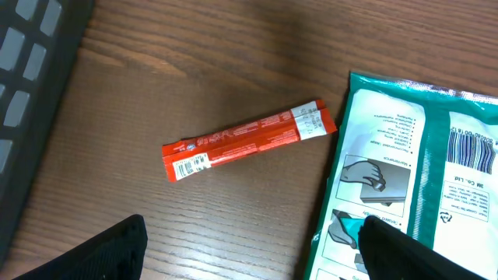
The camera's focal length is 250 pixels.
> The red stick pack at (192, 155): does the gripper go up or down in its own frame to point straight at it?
down
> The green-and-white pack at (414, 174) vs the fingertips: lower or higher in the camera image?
higher
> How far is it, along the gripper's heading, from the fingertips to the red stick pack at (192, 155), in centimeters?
12.9 cm
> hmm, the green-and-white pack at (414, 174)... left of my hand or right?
right
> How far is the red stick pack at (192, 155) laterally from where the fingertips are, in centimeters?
5.2 cm left
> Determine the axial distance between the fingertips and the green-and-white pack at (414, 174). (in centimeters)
9.6 cm
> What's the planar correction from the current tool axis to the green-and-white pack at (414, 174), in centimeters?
13.0 cm right, 3.9 cm down
